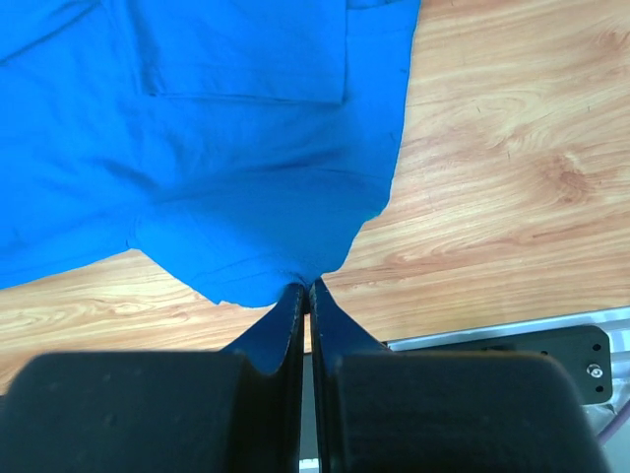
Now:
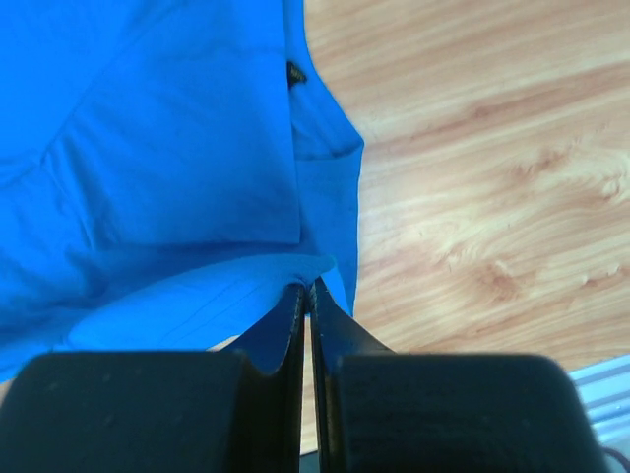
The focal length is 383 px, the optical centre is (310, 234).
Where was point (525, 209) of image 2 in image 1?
[612, 89]
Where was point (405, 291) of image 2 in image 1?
[453, 177]
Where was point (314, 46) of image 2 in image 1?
out of view
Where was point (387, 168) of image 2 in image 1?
[447, 28]
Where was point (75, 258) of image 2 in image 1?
[122, 105]
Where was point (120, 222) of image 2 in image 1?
[166, 68]
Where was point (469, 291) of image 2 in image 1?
[528, 185]
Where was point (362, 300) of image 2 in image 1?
[402, 181]
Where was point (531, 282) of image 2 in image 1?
[608, 183]
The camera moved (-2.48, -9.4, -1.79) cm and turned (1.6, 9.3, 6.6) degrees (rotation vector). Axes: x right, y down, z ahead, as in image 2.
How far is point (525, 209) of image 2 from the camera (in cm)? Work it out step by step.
Same point in image 1: (612, 89)
Lens distortion: small
Without the rotation = (612, 89) rotated by (-1.6, -9.3, -6.6) degrees = (504, 88)
Parallax in y = 88 - 209 = -121 px
Pixels from centre = 88 - 234 = -146 px
Depth = (focal length * move down - pixels from centre * move ahead) / parallax = (383 * (-9.4) - (-146) * (-1.79)) / (-121) = (-3600.2 - 261.34) / (-121) = -3861.54 / (-121) = 31.9 cm
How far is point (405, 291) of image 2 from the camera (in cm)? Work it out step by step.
Same point in image 1: (453, 177)
Lens distortion: small
Without the rotation = (453, 177) rotated by (-1.6, -9.3, -6.6) degrees = (379, 178)
Parallax in y = 178 - 291 = -113 px
Pixels from centre = 178 - 234 = -56 px
Depth = (focal length * move down - pixels from centre * move ahead) / parallax = (383 * (-9.4) - (-56) * (-1.79)) / (-113) = (-3600.2 - 100.24) / (-113) = -3700.44 / (-113) = 32.7 cm
